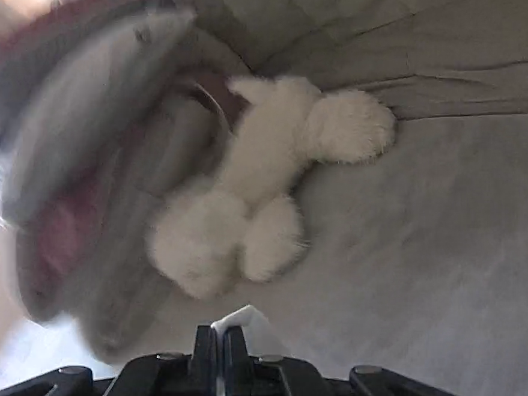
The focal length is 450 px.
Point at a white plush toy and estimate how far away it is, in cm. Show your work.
Pixel: (232, 221)
Opposite edges: (173, 281), (326, 93)
Size in the image = sqrt((326 - 173)^2 + (281 - 93)^2) = 242 px
True size ≈ 27.4 cm
Distance = focal length * true size / size in the image = 450 * 27.4 / 242 = 51.0 cm
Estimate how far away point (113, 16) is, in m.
0.663
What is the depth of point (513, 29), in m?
0.274
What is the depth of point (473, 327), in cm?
24.6
